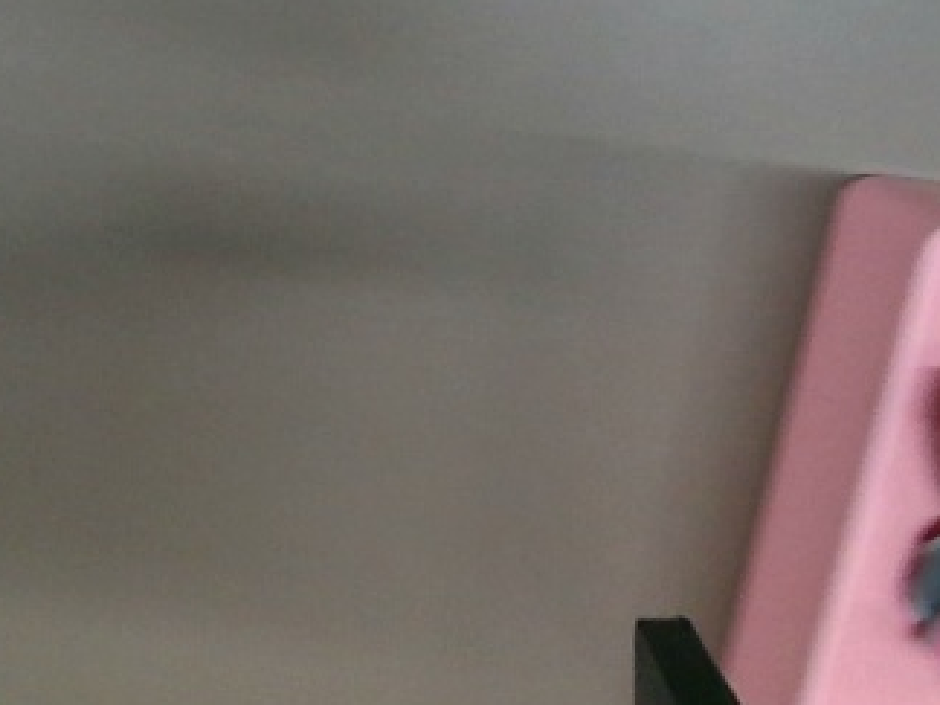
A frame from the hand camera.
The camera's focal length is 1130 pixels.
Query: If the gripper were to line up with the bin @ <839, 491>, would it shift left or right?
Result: right
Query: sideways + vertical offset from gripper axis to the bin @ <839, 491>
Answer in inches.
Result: 7 to the right; 2 down
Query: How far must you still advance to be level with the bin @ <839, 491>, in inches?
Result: 9
